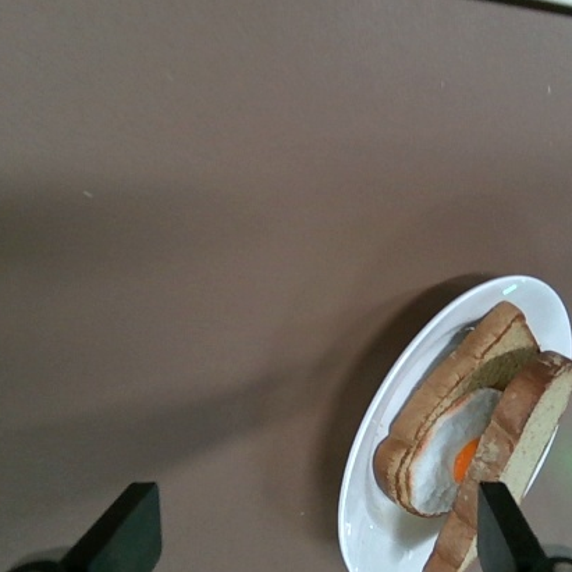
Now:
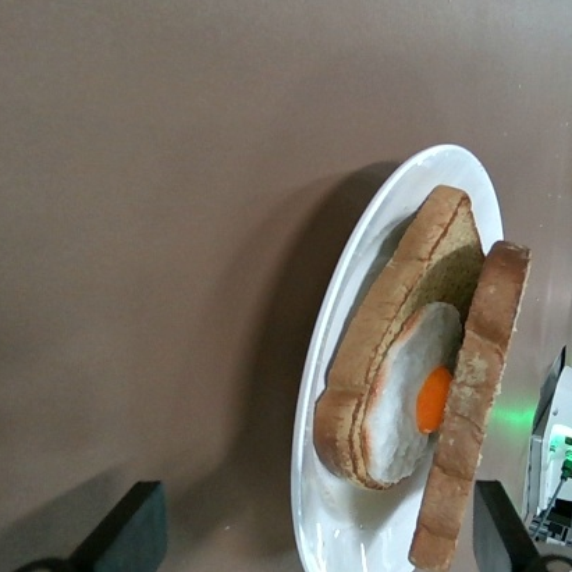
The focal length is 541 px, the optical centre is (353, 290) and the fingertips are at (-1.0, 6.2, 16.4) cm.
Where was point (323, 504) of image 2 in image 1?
[371, 515]
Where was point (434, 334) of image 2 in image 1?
[480, 413]
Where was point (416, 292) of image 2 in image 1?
[468, 380]
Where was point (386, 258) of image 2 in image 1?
[453, 348]
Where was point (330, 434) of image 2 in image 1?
[384, 469]
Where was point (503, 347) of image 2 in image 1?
[514, 439]
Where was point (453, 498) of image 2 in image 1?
[460, 538]
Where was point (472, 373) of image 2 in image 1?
[487, 453]
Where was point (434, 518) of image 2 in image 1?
[445, 548]
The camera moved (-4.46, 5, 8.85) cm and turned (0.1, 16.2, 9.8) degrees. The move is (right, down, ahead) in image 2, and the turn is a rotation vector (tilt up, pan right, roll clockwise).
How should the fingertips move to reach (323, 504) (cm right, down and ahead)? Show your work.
Same point in image 1: (371, 515)
Lens distortion: small
With the camera's turn undone = (371, 515) rotated by (-0.1, -16.2, -9.8) degrees = (256, 528)
Parallax in x = 256 - 323 = -67 px
Pixels from centre = 256 - 353 = -97 px
Depth = (focal length * move right - pixels from centre * move ahead) / parallax = (541 * (-4.46) - (-97) * 8.85) / (-67) = (-2412.86 - (-858.45)) / (-67) = -1554.41 / (-67) = 23.2 cm
Right of the camera = (x - centre x) * depth / focal length = (323 - 353) * 23.2 / 541 = -1.3 cm
Down from the camera = (y - centre y) * depth / focal length = (504 - 290) * 23.2 / 541 = 9.2 cm
Offset = (right, down, depth) - fingertips = (-1.3, 9.2, 23.2) - (-1.0, 6.2, 16.4) = (-0.3, 3.0, 6.8) cm
If I closed now, would that point be between the fingertips? no
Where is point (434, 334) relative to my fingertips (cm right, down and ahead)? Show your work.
Same point in image 1: (480, 413)
Lens distortion: small
With the camera's turn undone = (480, 413) rotated by (-0.1, -16.2, -9.8) degrees = (344, 400)
Parallax in x = 344 - 434 = -90 px
Pixels from centre = 344 - 353 = -9 px
Depth = (focal length * move right - pixels from centre * move ahead) / parallax = (541 * (-4.46) - (-9) * 8.85) / (-90) = (-2412.86 - (-79.65)) / (-90) = -2333.21 / (-90) = 25.9 cm
Right of the camera = (x - centre x) * depth / focal length = (434 - 353) * 25.9 / 541 = 3.9 cm
Down from the camera = (y - centre y) * depth / focal length = (334 - 290) * 25.9 / 541 = 2.1 cm
Offset = (right, down, depth) - fingertips = (3.9, 2.1, 25.9) - (-1.0, 6.2, 16.4) = (4.9, -4.1, 9.5) cm
If I closed now, would that point be between the fingertips? no
